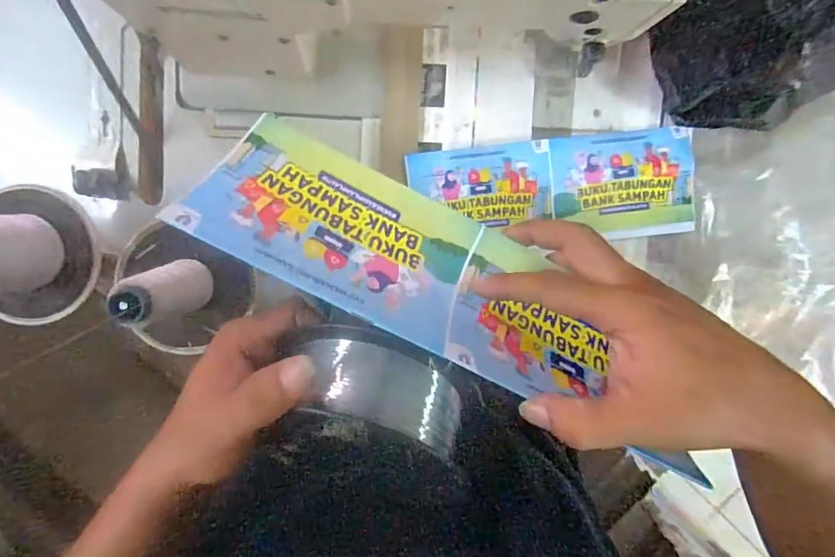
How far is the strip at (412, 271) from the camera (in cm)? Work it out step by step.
Endpoints: (212, 169), (608, 369)
True size ≈ 25.8 cm
Size in the image = sqrt((608 - 212)^2 + (369 - 169)^2) = 444 px
Focal length ≈ 470 px
Distance = focal length * true size / size in the image = 470 * 25.8 / 444 = 27.3 cm
